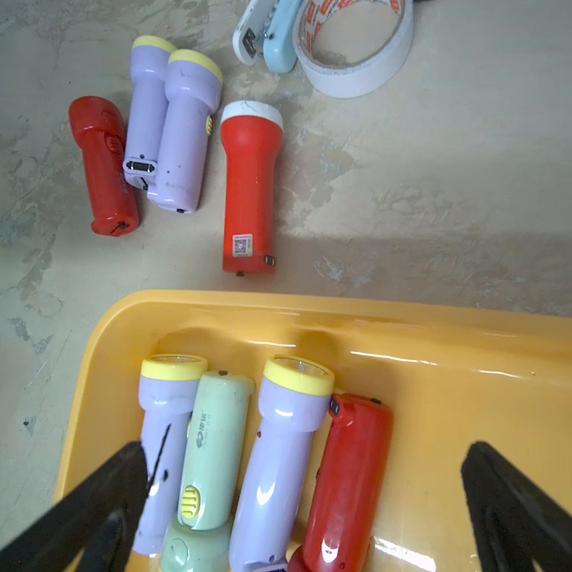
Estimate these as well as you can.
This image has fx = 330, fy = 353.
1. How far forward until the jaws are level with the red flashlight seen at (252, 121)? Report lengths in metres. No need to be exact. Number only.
0.20
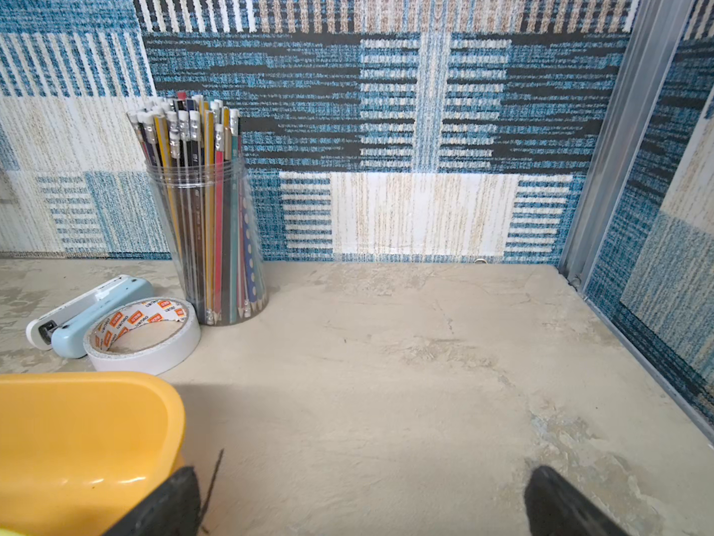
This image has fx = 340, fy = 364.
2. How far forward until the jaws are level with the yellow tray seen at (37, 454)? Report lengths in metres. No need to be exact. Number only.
0.09
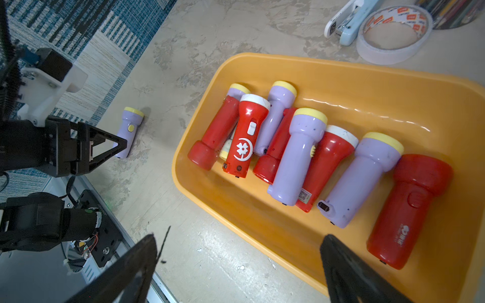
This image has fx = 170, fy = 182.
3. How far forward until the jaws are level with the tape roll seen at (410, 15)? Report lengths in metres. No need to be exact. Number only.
0.27
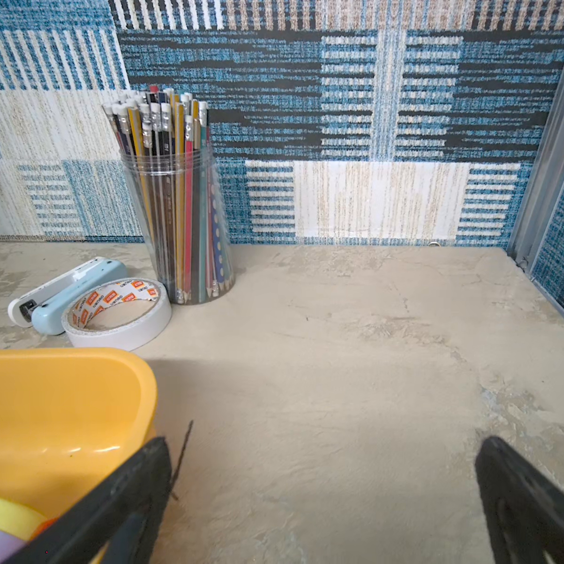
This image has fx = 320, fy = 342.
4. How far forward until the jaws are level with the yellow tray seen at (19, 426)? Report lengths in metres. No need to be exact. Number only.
0.09
